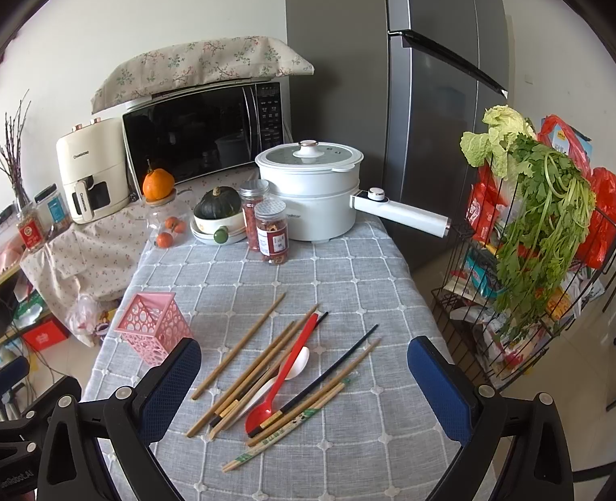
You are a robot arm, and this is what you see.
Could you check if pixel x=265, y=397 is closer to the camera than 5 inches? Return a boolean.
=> false
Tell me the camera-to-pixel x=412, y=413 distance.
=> 9.5 inches
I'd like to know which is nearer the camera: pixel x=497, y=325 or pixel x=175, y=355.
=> pixel x=175, y=355
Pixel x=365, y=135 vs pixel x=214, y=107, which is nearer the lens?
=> pixel x=214, y=107
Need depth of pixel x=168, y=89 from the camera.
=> 17.5 inches
